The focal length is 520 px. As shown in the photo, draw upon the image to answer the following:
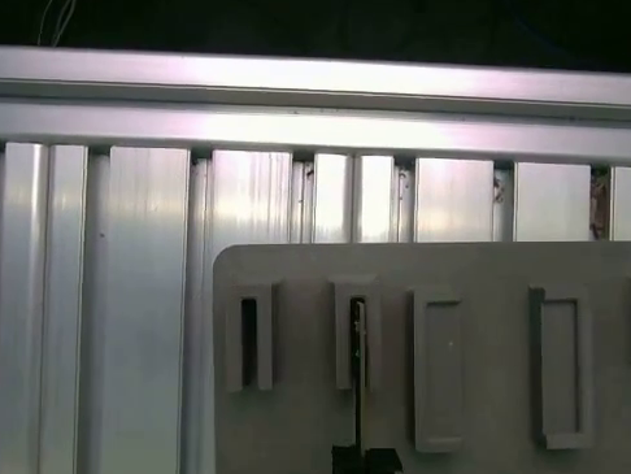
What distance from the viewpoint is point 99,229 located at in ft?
0.67

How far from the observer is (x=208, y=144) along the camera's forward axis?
205 mm

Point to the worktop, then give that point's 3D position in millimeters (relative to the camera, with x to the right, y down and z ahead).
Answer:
[86,342], at (-89, 41, 200)

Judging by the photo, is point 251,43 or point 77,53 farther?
point 251,43

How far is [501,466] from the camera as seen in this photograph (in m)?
0.19

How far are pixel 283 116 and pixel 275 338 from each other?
8.7cm

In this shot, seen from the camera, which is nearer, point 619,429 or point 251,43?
point 619,429

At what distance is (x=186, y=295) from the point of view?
0.20 meters

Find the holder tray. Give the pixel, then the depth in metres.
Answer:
(496,366), 0.190 metres

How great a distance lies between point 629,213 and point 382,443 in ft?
0.44

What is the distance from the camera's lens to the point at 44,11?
3.520 ft

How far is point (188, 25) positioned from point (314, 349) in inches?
40.29

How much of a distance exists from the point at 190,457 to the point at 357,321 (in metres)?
0.09

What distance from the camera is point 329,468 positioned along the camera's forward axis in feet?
0.61

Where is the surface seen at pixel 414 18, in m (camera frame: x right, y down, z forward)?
(0.202, -0.442, 1.065)

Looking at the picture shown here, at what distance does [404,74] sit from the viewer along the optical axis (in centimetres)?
20.6

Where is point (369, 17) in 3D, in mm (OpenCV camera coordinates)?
(110, -443, 1065)

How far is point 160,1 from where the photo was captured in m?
1.07
